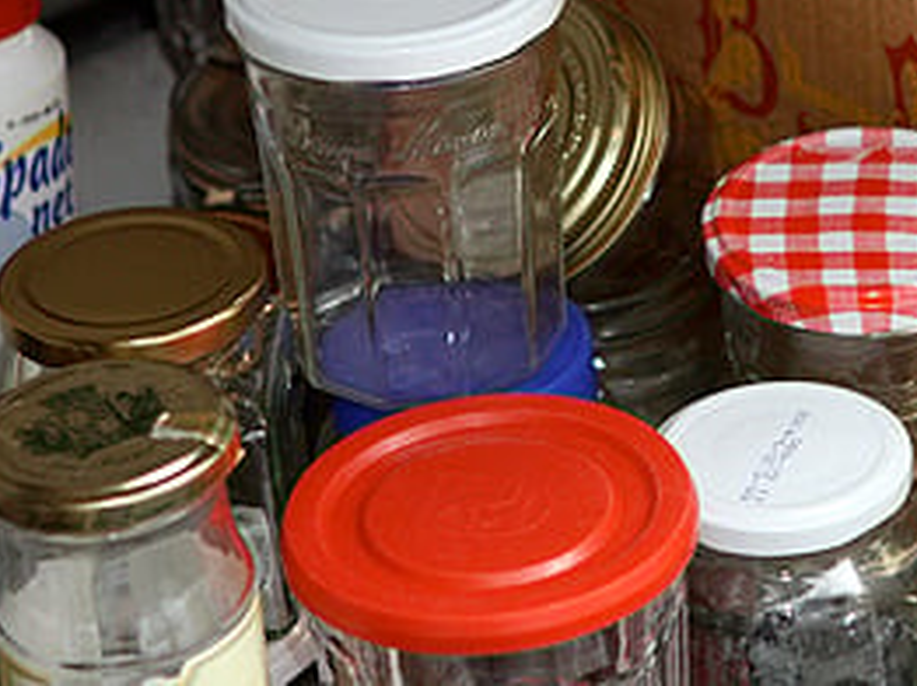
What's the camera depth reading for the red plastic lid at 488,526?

The depth is 822 mm.

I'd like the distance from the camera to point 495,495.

833 mm, roughly.

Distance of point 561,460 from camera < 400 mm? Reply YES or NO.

NO

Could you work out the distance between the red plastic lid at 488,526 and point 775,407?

Approximately 98 mm.

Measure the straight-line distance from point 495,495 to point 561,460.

About 18 mm apart.

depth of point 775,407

Around 896 mm.

